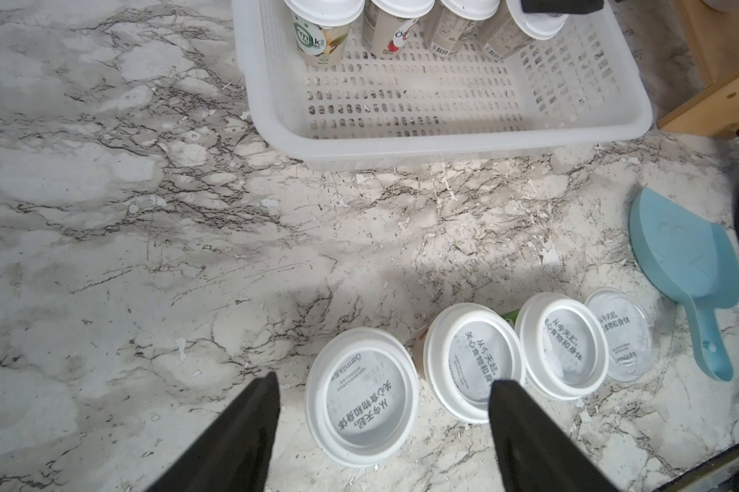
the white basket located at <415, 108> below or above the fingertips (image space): Above.
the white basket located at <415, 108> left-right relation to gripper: Right.
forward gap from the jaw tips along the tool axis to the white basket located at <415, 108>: 30.1 centimetres.
